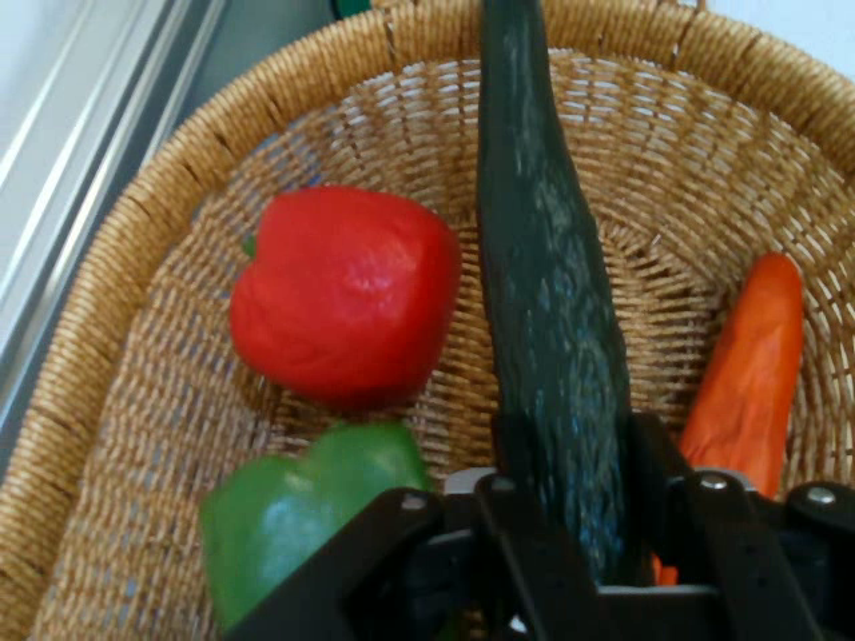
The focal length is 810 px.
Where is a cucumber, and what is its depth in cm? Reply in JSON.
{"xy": [548, 295], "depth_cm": 17.6}
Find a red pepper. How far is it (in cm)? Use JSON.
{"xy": [345, 295], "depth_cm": 23.2}
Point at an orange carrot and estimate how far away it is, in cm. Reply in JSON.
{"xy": [748, 381], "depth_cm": 24.8}
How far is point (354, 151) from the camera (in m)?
0.303
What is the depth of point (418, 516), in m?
0.129
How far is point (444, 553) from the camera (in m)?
0.132
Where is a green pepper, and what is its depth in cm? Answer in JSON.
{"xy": [309, 513], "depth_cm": 20.9}
